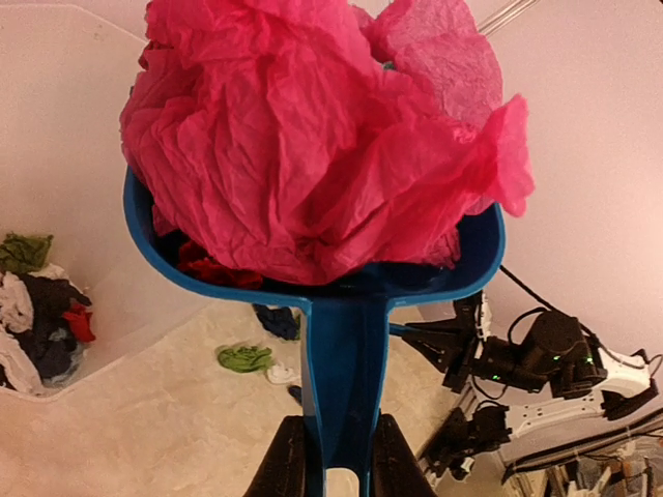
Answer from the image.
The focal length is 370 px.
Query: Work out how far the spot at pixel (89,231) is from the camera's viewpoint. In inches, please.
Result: Somewhere near 12.1 in.
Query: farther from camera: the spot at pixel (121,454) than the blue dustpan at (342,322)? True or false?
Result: True
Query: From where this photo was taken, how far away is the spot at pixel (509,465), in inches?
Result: Estimated at 31.8 in.
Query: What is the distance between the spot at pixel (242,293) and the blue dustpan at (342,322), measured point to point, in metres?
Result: Best guess: 0.026 m.
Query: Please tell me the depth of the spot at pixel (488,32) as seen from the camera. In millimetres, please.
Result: I'd say 716 mm.
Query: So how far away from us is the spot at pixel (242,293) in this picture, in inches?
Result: Roughly 3.2 in.
